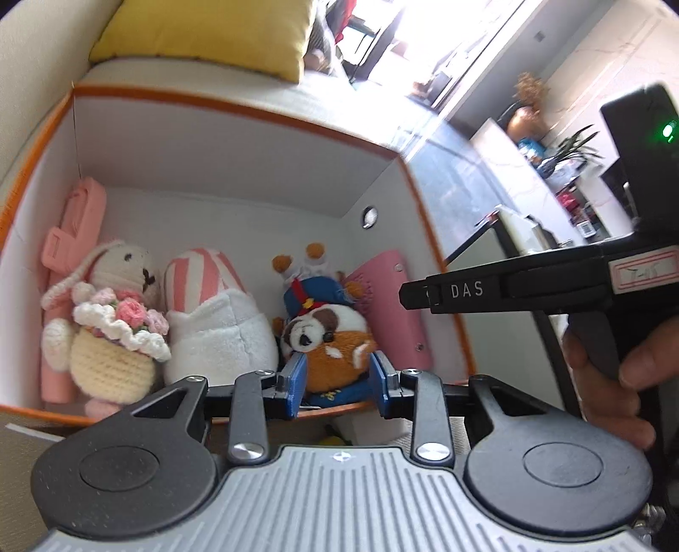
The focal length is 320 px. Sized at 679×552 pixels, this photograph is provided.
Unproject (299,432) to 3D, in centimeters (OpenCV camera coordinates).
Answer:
(-3.6, 11.5, 22.6)

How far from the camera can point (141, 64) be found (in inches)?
13.60

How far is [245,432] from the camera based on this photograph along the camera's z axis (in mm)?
67

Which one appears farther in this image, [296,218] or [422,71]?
[422,71]

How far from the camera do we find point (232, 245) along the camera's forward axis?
25.9 centimetres

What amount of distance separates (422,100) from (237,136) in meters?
2.630

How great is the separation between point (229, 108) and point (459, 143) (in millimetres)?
2328

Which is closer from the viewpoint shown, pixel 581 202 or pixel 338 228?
pixel 338 228

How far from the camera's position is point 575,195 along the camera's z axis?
5.486 feet

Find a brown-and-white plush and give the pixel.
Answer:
(335,339)

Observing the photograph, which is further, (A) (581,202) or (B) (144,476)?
(A) (581,202)

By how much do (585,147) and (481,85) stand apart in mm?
954

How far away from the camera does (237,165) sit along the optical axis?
0.772 ft

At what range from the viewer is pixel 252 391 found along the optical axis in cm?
8.7

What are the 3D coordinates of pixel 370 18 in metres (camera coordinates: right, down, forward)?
(0.157, -1.715, 1.455)

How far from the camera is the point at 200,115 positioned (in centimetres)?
18.0

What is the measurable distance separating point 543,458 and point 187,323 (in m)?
0.172

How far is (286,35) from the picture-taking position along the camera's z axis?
44.6 centimetres
